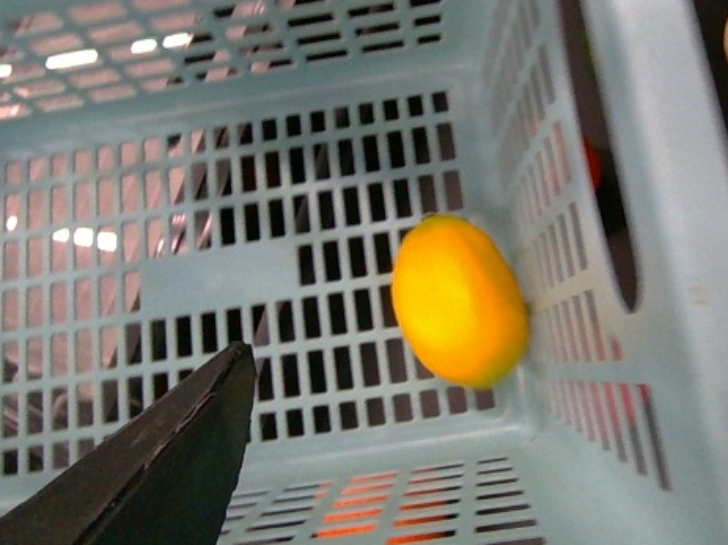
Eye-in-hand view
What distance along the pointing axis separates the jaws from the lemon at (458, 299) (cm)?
15.3
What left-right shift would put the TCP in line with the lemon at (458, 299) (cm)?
left by 0.7
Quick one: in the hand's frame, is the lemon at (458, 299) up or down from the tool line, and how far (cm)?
down by 10.0
